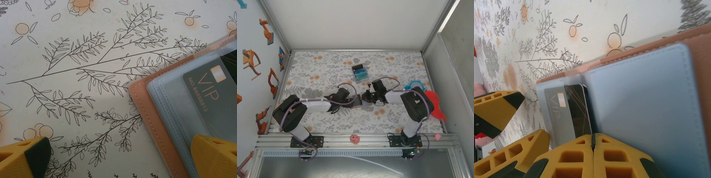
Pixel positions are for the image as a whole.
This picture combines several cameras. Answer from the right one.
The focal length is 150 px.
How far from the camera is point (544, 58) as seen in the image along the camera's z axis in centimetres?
14.7

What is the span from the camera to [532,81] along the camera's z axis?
0.182 meters

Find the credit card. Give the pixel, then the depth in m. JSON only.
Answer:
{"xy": [568, 111], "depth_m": 0.109}

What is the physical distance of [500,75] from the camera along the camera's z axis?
0.971ft

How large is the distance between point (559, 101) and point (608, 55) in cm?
5.3

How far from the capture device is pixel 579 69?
0.110 metres

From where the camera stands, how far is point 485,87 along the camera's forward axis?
0.494 meters

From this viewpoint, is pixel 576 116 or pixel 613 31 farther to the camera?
pixel 576 116

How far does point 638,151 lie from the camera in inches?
2.71

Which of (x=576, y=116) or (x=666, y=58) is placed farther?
(x=576, y=116)

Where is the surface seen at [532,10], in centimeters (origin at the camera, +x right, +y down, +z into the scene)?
(-6.1, -7.8, 14.5)

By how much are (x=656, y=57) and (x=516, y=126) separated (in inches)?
11.77

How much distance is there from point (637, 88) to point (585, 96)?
0.118ft

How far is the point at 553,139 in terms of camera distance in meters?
0.142

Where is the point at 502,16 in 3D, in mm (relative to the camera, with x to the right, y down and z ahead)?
(-134, -106, 214)

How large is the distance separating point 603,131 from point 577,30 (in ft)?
0.234

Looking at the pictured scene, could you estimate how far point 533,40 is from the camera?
156mm

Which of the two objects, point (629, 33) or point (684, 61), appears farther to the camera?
point (629, 33)
